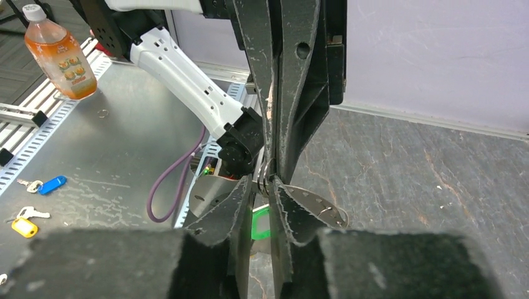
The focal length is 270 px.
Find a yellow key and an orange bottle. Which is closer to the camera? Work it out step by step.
Yellow key: at (22, 225), depth: about 46.4 cm
Orange bottle: at (52, 43), depth: about 53.2 cm
Compare the depths: 46.4 < 53.2
Answer: yellow key
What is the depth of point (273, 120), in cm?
15.9
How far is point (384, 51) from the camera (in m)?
0.634
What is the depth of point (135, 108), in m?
0.645
